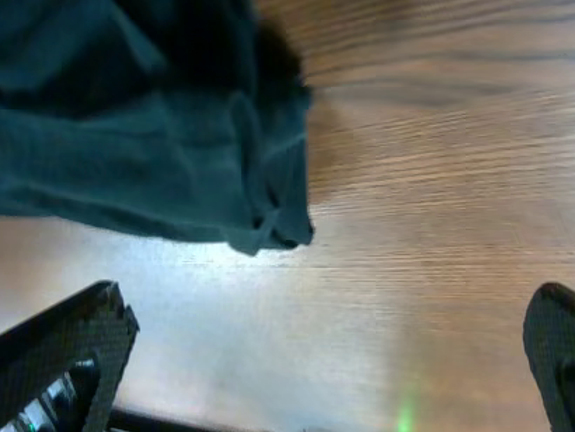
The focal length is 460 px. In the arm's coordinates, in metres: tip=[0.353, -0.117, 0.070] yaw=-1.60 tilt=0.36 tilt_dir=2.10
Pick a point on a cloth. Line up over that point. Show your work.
Cloth: at (96, 93)
Where the gripper would land: (401, 148)
Gap right in the picture ≈ -0.126 m
Gap up in the picture ≈ 0.005 m
Picture right, in the arm's axes = (cos(yaw), sin(yaw)) = (cos(-1.60), sin(-1.60)) = (-0.029, -1.000)
Picture up, in the arm's axes = (-sin(yaw), cos(yaw)) = (1.000, -0.029)
Move = gap right * picture right + gap up * picture up = -0.126 * (-0.029, -1.000) + 0.005 * (1.000, -0.029) = (0.009, 0.126) m
New position = tip + move = (0.353, -0.117) + (0.009, 0.126) = (0.362, 0.009) m
Length of the move = sqrt(0.009^2 + 0.126^2) = 0.126 m
Already lined up (within 0.02 m)? 0.126 >= 0.02, so no
